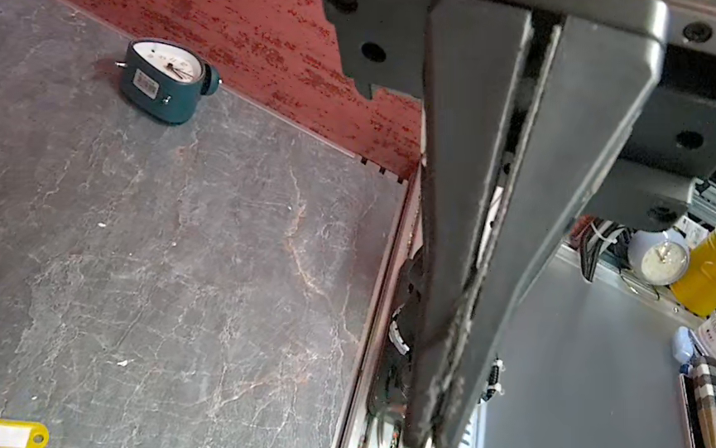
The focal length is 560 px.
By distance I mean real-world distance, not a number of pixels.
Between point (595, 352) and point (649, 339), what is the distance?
12.8cm

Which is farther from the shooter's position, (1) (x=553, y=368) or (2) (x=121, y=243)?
(1) (x=553, y=368)

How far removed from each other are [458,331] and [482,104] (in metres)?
0.040

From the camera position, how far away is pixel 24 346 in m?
0.471

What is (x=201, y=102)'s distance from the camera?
0.738m

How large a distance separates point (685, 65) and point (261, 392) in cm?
46.1

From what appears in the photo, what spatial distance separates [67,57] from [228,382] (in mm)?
425

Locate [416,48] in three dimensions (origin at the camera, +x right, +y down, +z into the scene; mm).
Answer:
(14, -38, 127)

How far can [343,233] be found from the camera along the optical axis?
680 millimetres

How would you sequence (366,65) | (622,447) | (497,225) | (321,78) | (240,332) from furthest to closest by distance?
(321,78) → (622,447) → (240,332) → (366,65) → (497,225)

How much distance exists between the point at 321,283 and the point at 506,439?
249 millimetres

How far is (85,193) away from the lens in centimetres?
58.3

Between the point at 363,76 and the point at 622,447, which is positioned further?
the point at 622,447

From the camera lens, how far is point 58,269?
52.2cm

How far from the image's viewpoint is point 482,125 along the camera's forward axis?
4.09 inches

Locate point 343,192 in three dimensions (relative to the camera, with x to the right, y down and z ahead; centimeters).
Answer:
(-1.4, -3.9, 73.0)

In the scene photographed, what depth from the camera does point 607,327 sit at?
2.485 feet

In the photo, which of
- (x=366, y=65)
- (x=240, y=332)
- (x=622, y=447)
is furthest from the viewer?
(x=622, y=447)

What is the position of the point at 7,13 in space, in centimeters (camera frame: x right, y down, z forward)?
(-40.4, -23.2, 70.5)

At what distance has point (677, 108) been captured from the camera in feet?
0.398

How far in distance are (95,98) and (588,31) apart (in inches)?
26.25

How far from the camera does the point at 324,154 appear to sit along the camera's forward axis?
76.3 centimetres

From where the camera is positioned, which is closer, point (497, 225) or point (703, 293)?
point (497, 225)
